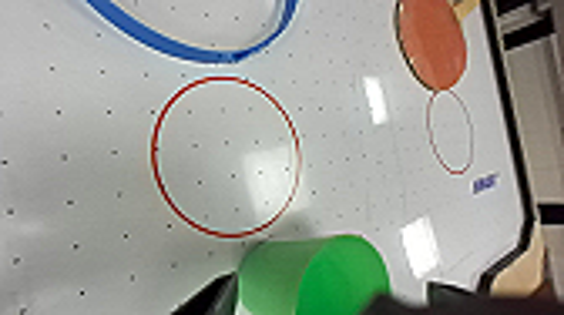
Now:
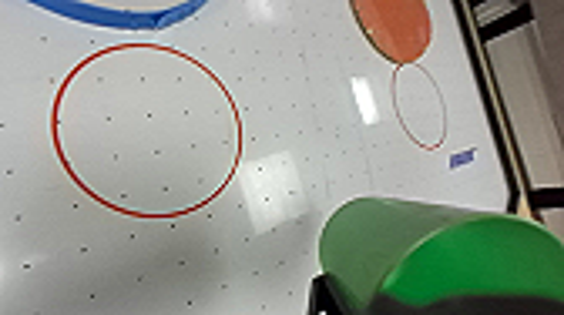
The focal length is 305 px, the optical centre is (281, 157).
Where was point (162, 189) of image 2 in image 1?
[235, 210]
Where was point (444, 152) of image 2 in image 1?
[469, 177]
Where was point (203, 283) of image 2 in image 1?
hidden
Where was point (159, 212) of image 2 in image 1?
[232, 232]
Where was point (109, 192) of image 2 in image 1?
[194, 213]
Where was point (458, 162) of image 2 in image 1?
[480, 187]
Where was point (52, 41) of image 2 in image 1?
[152, 77]
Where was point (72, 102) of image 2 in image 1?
[167, 131]
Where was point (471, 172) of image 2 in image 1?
[492, 197]
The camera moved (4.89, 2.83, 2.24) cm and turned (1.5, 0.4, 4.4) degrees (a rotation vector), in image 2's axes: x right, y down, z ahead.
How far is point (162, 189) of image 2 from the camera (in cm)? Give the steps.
Match in image 1: (235, 210)
Lens distortion: small
With the camera's turn undone = (235, 210) rotated by (-1.5, -0.4, -4.4) degrees = (237, 222)
Shift in x = 237 − 162 = 75 px
Pixels from centre = 237 − 281 = -44 px
Depth = (focal length × move right − pixels from centre × move ahead) / shift = (305 × 4.89 − (-44) × 2.24) / 75 = (1491.45 − (-98.56)) / 75 = 1590.01 / 75 = 21.2 cm
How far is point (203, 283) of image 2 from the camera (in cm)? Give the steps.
Match in image 1: hidden, so can't triangulate
Depth ≈ 21.1 cm
